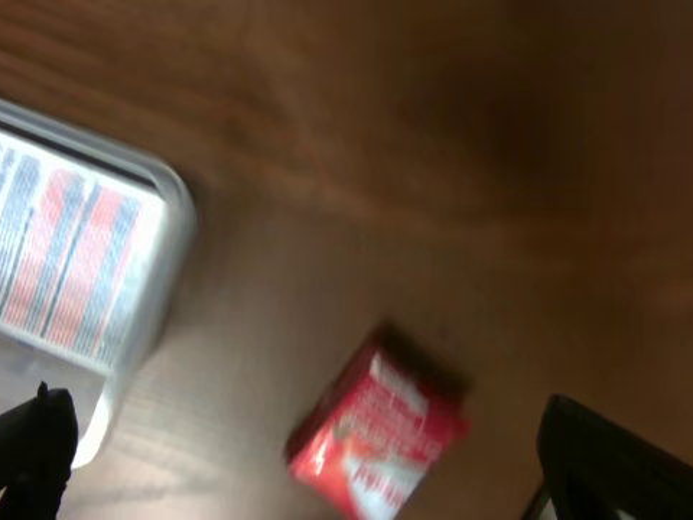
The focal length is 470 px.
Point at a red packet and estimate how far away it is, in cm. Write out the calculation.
Position in the image: (383, 425)
Edges: (326, 393), (427, 471)
Size in pixels = sqrt((427 - 326)^2 + (471 - 393)^2) = 128 px
Actual size ≈ 6.9 cm
Distance = focal length * actual size / size in pixels = 470 * 6.9 / 128 = 25.3 cm
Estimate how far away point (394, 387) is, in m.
0.258
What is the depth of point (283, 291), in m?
0.283
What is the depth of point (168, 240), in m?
0.279
